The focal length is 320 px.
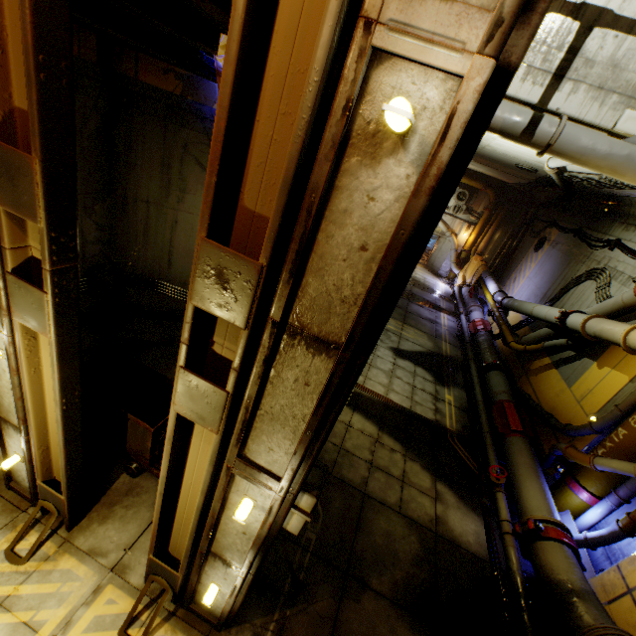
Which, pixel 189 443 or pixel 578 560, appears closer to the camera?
pixel 189 443

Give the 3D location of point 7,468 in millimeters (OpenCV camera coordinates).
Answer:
(-3901, 1891, 3994)

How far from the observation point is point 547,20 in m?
5.16

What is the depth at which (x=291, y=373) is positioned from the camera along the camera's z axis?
2.19 metres

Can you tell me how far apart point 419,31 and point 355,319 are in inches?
51.0

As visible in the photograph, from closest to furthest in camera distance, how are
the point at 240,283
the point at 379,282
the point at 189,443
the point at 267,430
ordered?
the point at 379,282, the point at 240,283, the point at 267,430, the point at 189,443

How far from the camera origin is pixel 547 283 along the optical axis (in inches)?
518

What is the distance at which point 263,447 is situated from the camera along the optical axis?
256cm

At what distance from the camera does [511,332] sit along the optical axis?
12.7 m

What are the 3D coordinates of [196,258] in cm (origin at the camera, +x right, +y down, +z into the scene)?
(-76, -37, 198)

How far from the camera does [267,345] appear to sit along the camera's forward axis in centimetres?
209

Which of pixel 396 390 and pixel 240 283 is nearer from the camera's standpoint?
pixel 240 283

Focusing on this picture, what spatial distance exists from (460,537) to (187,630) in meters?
4.98

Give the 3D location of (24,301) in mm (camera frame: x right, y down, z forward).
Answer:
(-2511, -140, 2719)

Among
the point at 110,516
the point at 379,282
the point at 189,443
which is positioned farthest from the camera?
the point at 110,516

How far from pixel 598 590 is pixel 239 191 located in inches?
352

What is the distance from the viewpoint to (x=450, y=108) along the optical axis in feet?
4.36

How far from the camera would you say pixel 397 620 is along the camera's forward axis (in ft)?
15.5

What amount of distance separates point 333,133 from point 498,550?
8.02 m

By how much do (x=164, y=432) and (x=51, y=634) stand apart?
2292 mm

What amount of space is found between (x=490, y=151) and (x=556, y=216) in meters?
6.65

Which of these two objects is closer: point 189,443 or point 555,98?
point 189,443

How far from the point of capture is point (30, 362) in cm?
318
